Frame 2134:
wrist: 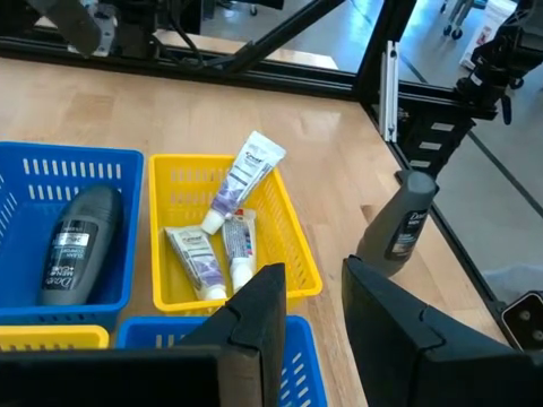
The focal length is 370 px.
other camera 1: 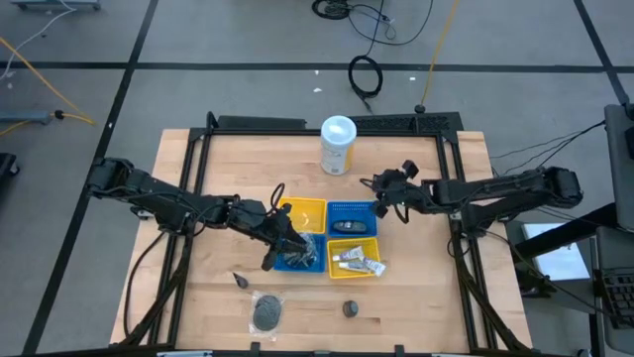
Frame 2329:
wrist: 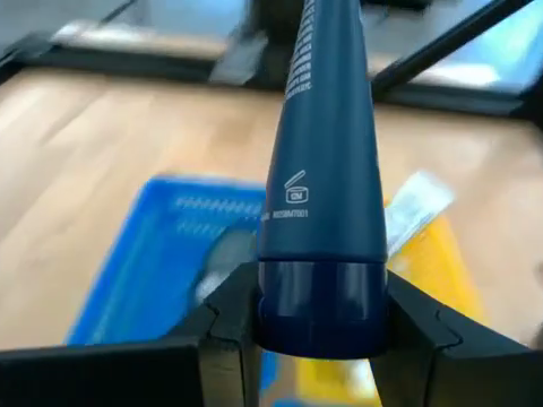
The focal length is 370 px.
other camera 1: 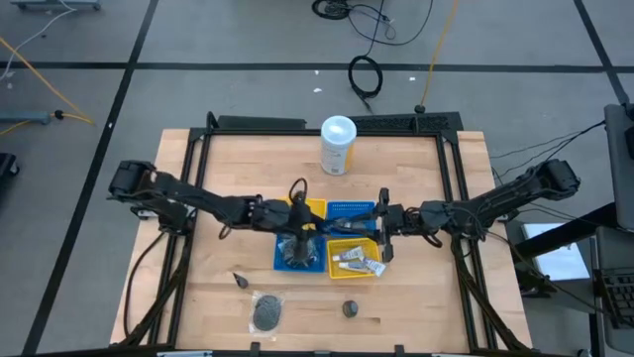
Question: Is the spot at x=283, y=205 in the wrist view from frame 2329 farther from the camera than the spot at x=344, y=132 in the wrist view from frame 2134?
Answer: no

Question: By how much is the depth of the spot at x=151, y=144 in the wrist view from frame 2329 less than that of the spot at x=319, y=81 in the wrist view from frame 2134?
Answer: 7 inches

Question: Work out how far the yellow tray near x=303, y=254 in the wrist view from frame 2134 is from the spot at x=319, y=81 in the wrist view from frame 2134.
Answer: 16 inches

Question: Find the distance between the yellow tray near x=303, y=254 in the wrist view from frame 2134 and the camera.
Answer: 11 inches

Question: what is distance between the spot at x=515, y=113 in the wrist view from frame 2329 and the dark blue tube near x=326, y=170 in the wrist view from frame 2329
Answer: 21 inches

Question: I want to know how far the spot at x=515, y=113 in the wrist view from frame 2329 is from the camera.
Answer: 20 inches

